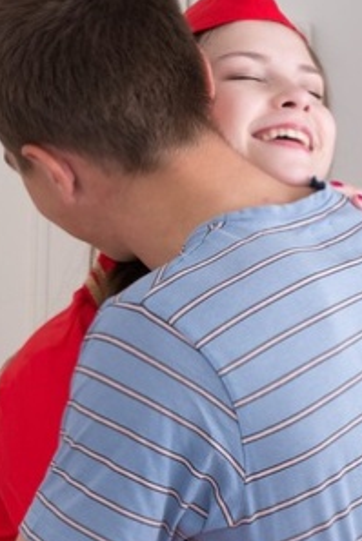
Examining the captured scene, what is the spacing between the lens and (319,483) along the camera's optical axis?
977 millimetres

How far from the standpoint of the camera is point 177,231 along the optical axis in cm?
107

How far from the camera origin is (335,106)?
2.48 meters

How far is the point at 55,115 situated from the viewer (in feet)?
3.40

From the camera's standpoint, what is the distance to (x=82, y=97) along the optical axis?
103 centimetres

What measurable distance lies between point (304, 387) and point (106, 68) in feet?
0.88

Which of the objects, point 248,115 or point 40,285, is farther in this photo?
point 40,285

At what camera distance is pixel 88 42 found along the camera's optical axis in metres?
1.04

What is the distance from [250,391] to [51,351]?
0.21 metres

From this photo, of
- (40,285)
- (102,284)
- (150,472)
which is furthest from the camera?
(40,285)

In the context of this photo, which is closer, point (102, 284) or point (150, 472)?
point (150, 472)

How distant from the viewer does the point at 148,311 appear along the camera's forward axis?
96 cm

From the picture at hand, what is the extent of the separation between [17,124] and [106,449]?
0.26m

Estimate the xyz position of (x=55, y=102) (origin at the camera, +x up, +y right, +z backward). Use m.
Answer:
(0.12, -0.09, -1.03)

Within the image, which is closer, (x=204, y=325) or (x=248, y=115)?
(x=204, y=325)

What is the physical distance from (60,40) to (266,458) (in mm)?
330

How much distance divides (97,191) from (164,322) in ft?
0.54

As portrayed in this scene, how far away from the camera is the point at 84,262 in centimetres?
248

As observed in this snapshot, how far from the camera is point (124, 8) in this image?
3.45ft

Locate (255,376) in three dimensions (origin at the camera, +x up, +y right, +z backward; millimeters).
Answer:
(-71, 49, -959)

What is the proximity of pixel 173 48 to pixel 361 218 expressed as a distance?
0.20 meters

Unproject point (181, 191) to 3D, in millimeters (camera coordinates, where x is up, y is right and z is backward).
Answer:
(58, 0, -1062)

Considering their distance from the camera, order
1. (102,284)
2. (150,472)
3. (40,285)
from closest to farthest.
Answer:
1. (150,472)
2. (102,284)
3. (40,285)
